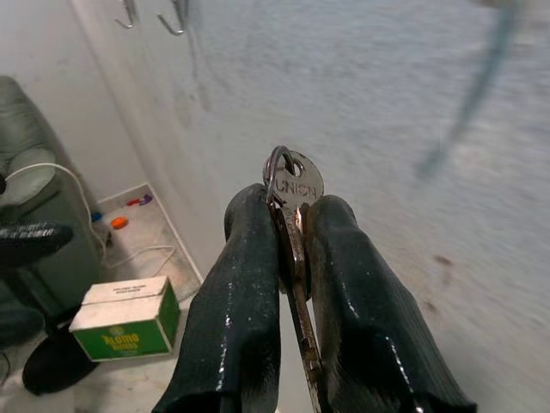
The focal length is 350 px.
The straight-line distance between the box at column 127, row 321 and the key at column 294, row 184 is 993 mm.
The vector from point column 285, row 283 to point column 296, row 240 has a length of 11 mm.
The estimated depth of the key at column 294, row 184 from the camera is 108 mm.
